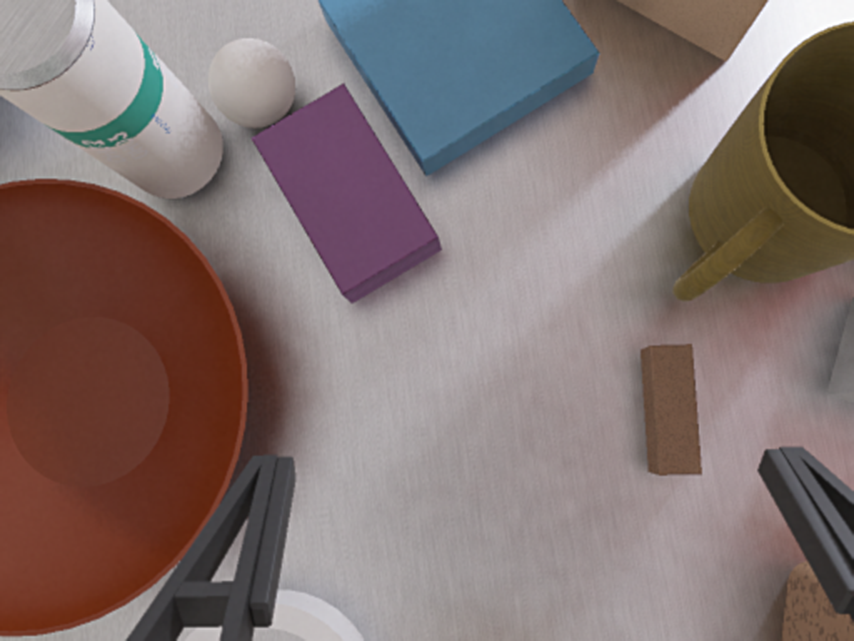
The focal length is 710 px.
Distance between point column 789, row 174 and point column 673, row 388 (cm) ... 12 cm
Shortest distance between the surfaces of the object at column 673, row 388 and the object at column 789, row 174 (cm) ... 2 cm
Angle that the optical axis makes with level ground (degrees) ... 81 deg
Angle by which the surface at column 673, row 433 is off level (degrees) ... 0 deg
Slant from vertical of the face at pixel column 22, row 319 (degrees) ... 59 deg
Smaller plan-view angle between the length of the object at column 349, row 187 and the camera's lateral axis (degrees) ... 59 deg
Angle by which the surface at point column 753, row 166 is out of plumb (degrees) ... 1 deg
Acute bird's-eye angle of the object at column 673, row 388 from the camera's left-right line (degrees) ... 89 deg
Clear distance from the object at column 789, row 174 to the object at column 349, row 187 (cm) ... 11 cm
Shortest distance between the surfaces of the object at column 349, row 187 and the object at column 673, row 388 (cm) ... 11 cm
